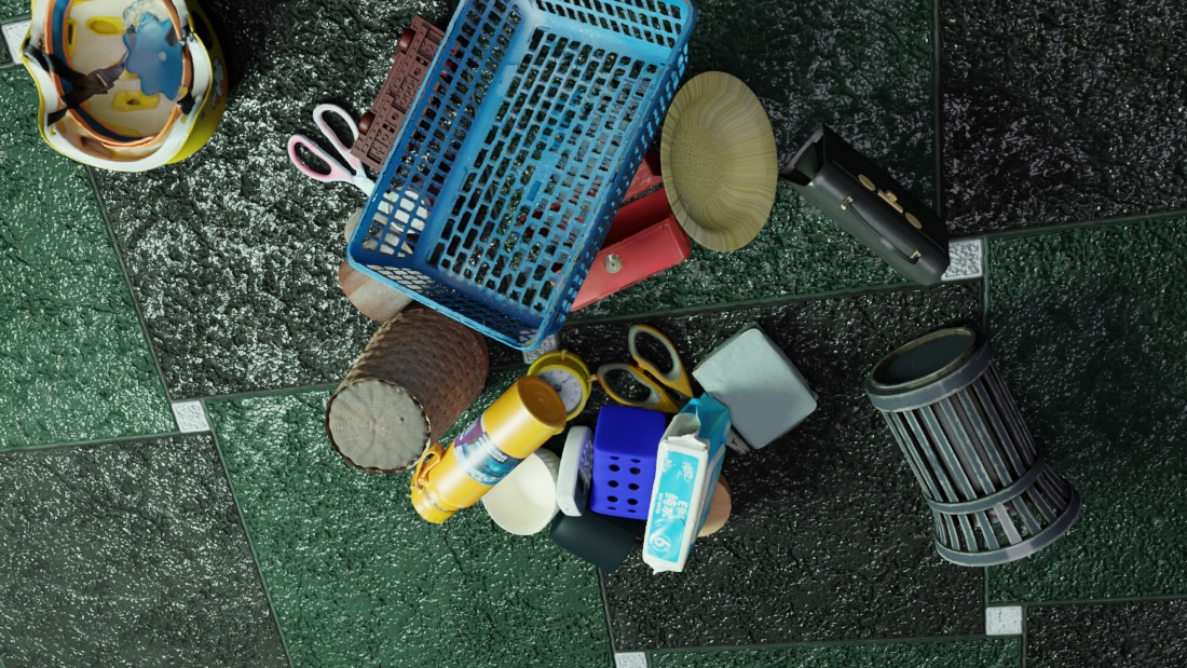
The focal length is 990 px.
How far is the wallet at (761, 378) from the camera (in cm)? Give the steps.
Endpoints: (722, 343), (790, 431)
True span ≈ 13.2 cm
Span in pixels = √((790 - 722)² + (431 - 343)²) = 111 px
Depth = focal length · true span / span in pixels = 990 · 13.2 / 111 = 117.7 cm
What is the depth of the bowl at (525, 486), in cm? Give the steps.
Endpoints: (491, 518), (559, 458)
True span ≈ 11.6 cm
Span in pixels = √((559 - 491)² + (518 - 458)²) = 91 px
Depth = focal length · true span / span in pixels = 990 · 11.6 / 91 = 126.2 cm
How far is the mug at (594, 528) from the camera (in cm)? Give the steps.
Endpoints: (559, 512), (628, 555)
True span ≈ 10.5 cm
Span in pixels = √((628 - 559)² + (555 - 512)²) = 81 px
Depth = focal length · true span / span in pixels = 990 · 10.5 / 81 = 128.3 cm
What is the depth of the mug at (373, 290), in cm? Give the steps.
Endpoints: (349, 218), (401, 310)
True span ≈ 12.5 cm
Span in pixels = √((401 - 349)² + (310 - 218)²) = 106 px
Depth = focal length · true span / span in pixels = 990 · 12.5 / 106 = 116.7 cm
